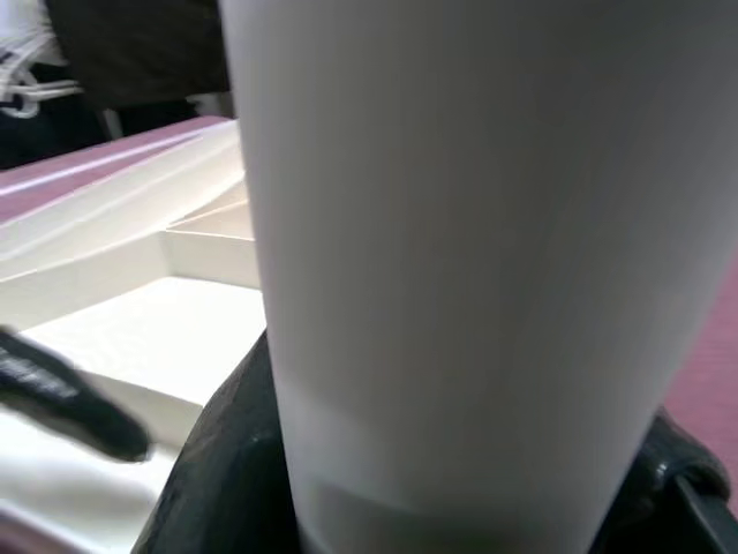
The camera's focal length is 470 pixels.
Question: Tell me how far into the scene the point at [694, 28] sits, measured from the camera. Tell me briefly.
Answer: Around 3.5 cm.

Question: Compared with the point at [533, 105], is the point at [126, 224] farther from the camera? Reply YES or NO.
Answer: YES

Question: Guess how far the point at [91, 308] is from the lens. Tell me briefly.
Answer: 28.2 cm, roughly.

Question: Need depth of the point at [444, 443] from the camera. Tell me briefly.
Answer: Depth: 5.3 cm.

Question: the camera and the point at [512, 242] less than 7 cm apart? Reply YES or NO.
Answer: YES

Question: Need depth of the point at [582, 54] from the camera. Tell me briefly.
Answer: Somewhere near 3.5 cm.

